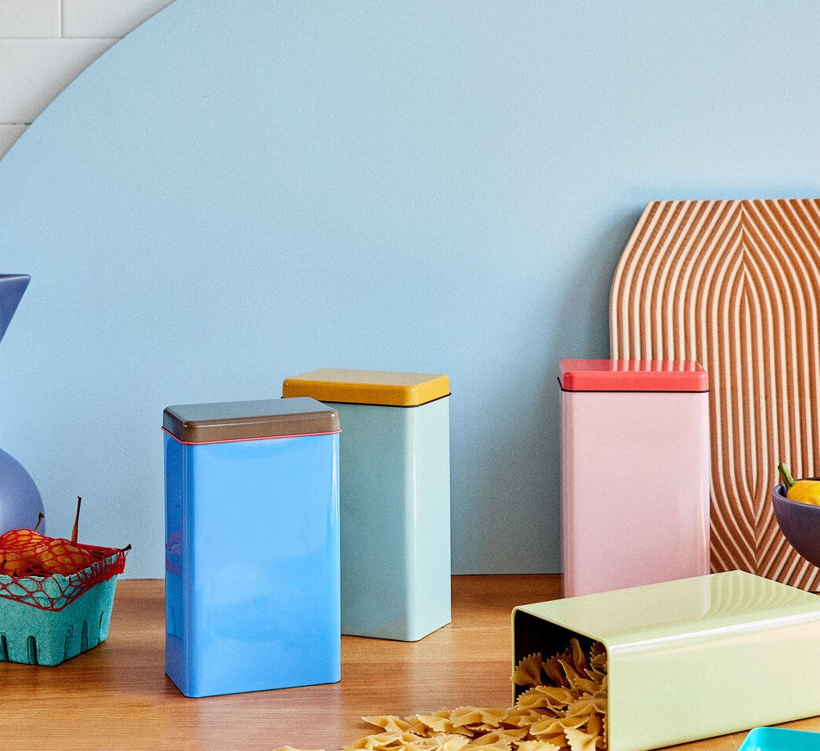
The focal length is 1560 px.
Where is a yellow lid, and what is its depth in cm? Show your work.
Position in the image: (367, 387)
Edge pixels: (282, 384), (449, 388)
Apparent span = sqrt((449 - 282)**2 + (388 - 384)**2) = 167 px
Real span ~ 13.1 cm
Depth = focal length * real span / apparent span = 1560 * 13.1 / 167 = 122.4 cm
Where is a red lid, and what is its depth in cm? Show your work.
Position in the image: (632, 374)
Edge pixels: (560, 374), (707, 377)
Apparent span = sqrt((707 - 560)**2 + (377 - 374)**2) = 147 px
Real span ~ 11.7 cm
Depth = focal length * real span / apparent span = 1560 * 11.7 / 147 = 124.2 cm
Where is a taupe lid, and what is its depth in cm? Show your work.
Position in the image: (249, 420)
Edge pixels: (162, 423), (338, 416)
Apparent span = sqrt((338 - 162)**2 + (423 - 416)**2) = 176 px
Real span ~ 12.5 cm
Depth = focal length * real span / apparent span = 1560 * 12.5 / 176 = 110.8 cm
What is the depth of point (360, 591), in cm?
122.9
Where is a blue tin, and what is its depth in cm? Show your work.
Position in the image: (252, 546)
Edge pixels: (249, 688), (254, 401)
Apparent span = sqrt((254 - 249)**2 + (688 - 401)**2) = 287 px
Real span ~ 20.5 cm
Depth = focal length * real span / apparent span = 1560 * 20.5 / 287 = 111.4 cm
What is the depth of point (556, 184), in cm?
137.7
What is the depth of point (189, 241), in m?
1.37
